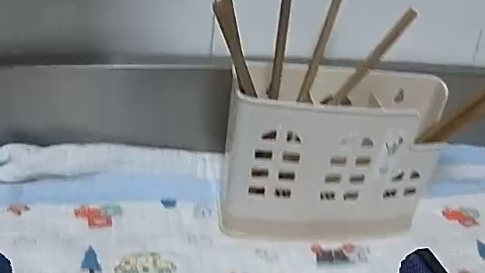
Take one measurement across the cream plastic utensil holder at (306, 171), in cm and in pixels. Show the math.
True size: about 15.6 cm
Edge pixels: (326, 238), (340, 67)
Apparent size = sqrt((340 - 326)^2 + (238 - 67)^2) = 172 px
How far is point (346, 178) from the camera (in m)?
0.391
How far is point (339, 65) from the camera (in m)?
0.501
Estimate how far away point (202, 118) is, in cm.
48.8
